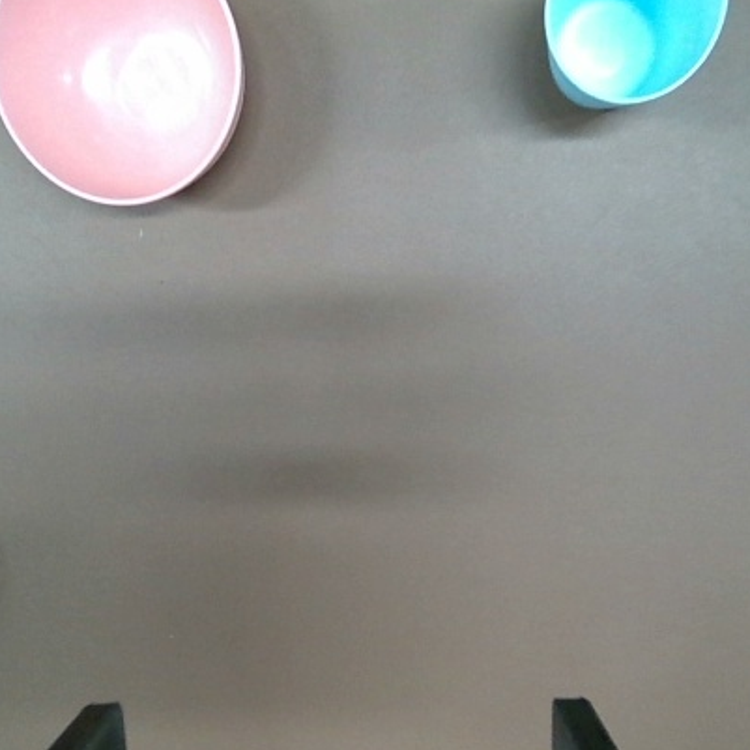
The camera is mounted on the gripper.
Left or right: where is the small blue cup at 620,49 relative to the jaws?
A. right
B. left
A. right
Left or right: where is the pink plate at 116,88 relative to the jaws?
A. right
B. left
B. left
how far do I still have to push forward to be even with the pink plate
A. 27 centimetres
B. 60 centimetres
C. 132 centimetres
A. 27 centimetres
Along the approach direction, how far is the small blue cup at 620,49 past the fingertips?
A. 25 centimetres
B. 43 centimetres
A. 25 centimetres
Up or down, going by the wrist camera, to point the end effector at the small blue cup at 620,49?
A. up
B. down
A. up
